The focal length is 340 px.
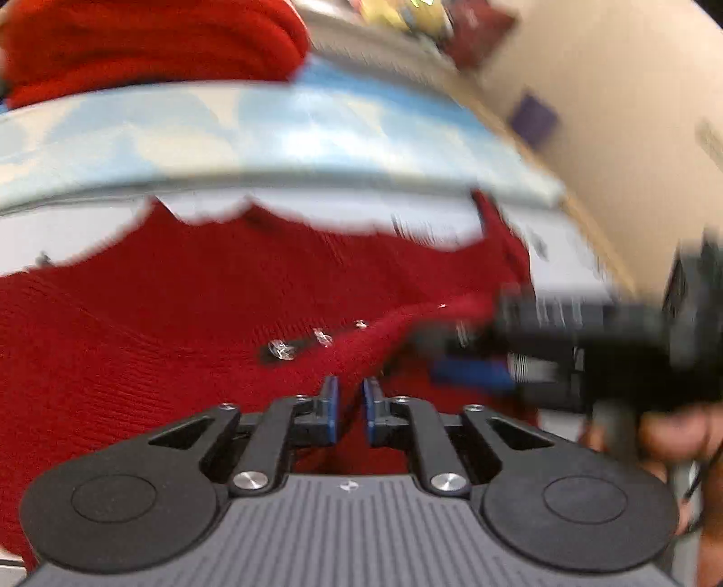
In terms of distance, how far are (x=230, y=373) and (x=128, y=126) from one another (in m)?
0.381

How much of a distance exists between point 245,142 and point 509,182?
2.117 ft

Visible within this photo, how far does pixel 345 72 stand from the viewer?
0.775 m

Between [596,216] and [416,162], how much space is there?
1016 mm

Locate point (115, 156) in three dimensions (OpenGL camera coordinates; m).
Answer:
(-0.284, 0.172, -0.304)

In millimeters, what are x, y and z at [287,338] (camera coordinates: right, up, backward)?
(-51, -29, -263)

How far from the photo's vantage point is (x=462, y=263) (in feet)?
1.355

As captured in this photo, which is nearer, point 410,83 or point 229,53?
point 229,53

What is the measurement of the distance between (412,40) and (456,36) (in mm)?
238

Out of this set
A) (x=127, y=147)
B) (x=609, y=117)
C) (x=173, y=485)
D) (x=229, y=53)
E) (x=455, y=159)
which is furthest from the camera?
(x=609, y=117)

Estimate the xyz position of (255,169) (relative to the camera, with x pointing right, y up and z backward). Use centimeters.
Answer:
(-12.0, 16.1, -38.2)

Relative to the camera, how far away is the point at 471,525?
0.155ft

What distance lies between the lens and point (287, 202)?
1.253 ft

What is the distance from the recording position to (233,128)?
0.419 meters

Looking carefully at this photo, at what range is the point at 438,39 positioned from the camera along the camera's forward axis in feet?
3.509

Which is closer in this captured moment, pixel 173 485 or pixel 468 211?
pixel 173 485

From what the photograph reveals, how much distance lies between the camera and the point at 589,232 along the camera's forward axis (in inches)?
32.26

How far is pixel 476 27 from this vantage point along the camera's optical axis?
97.5 cm

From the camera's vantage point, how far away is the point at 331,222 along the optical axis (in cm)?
39.4

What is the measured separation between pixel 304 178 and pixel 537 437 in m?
0.417

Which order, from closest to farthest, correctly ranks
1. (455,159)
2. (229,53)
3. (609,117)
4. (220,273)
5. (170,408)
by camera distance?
(170,408), (220,273), (229,53), (455,159), (609,117)

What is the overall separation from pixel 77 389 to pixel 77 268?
10.1 centimetres

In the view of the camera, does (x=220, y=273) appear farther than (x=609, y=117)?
No
